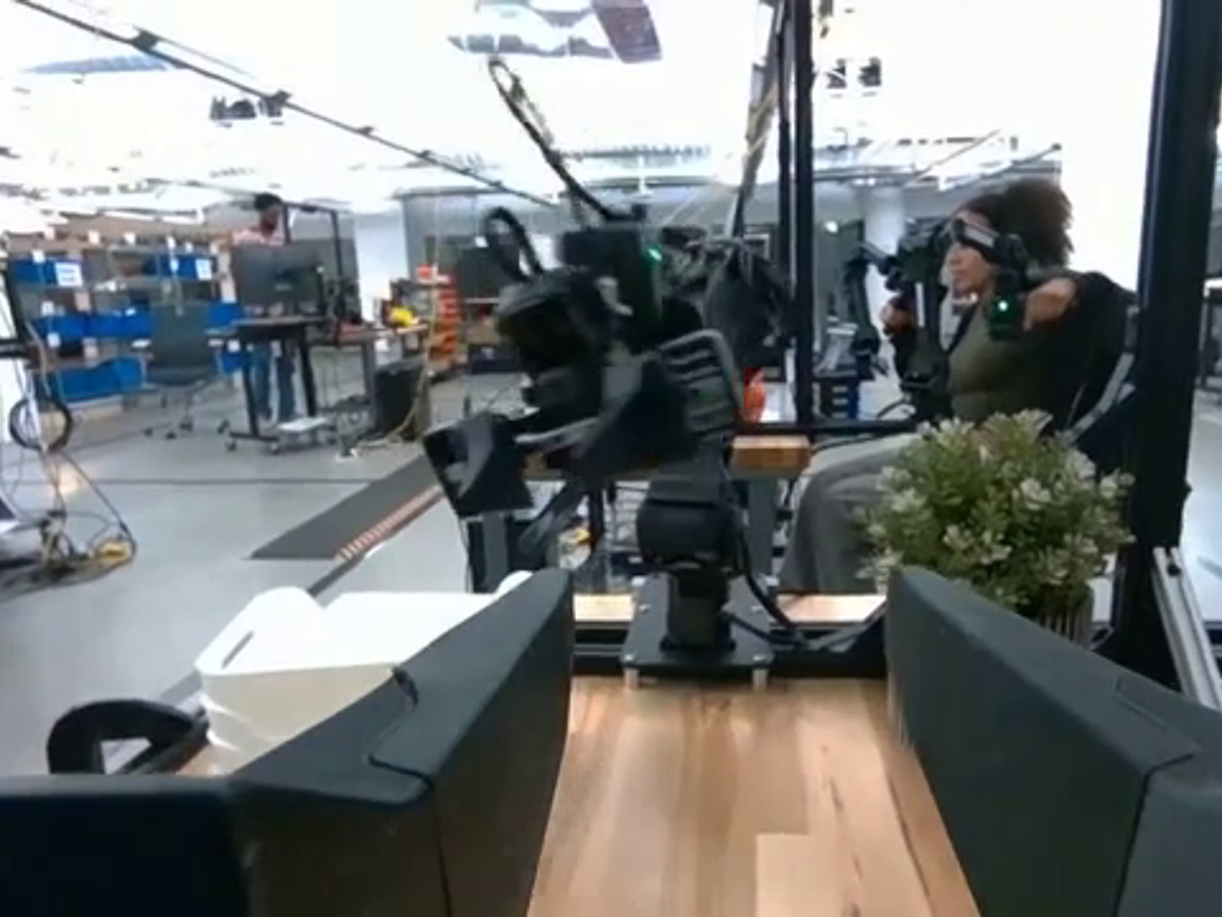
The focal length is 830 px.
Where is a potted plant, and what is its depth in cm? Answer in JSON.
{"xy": [999, 513], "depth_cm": 52.0}
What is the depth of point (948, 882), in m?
0.461
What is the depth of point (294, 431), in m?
5.173
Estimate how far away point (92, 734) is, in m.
0.591
